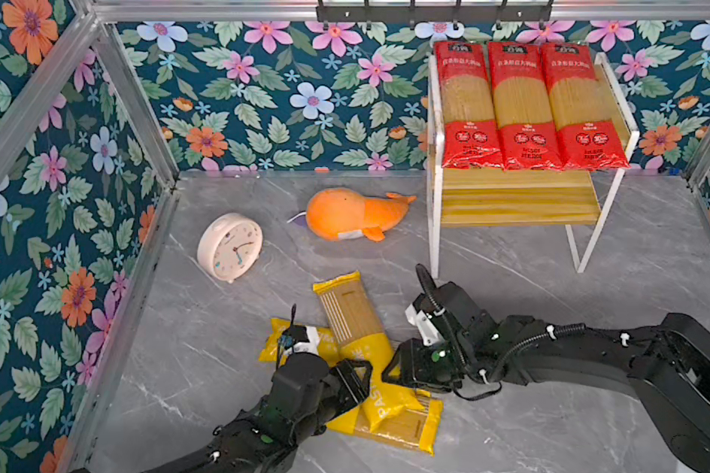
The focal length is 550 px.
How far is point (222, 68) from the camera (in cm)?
106.0
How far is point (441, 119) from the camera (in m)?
0.808
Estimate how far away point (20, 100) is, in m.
0.788
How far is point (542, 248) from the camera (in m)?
1.100
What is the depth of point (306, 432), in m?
0.725
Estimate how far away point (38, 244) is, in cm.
85.7
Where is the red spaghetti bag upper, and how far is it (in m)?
(591, 135), 0.778 m
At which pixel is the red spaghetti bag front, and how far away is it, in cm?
(471, 140), 77.5 cm
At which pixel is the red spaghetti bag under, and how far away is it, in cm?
(521, 88), 85.4 cm
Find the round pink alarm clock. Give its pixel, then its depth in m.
(231, 244), 1.013 m
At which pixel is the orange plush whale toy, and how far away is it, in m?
(339, 213), 1.068 m
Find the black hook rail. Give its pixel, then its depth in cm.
(365, 14), 93.8 cm
